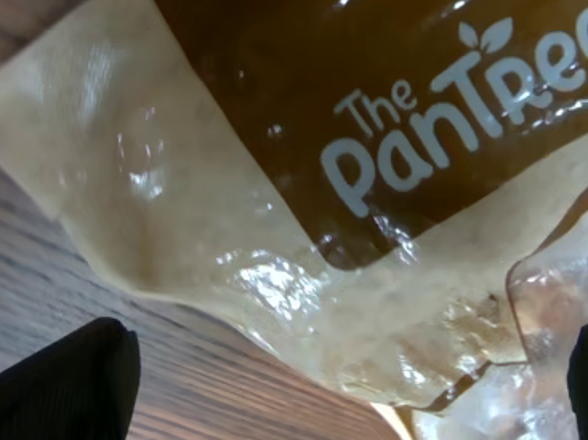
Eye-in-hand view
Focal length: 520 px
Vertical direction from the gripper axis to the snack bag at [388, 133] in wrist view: up
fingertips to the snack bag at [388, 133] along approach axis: 1 cm
